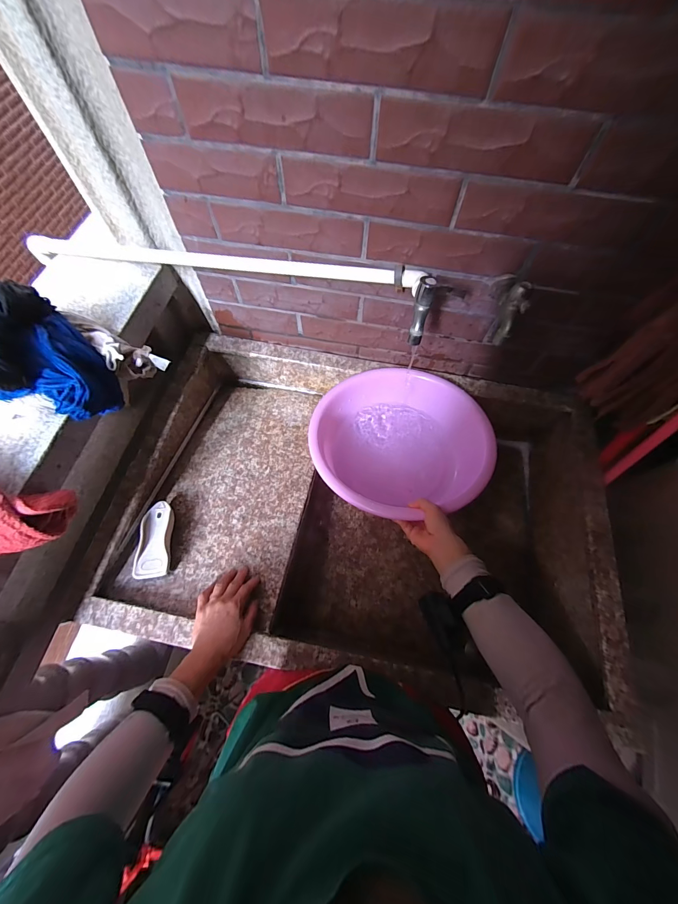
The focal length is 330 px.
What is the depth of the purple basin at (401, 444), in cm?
65.0
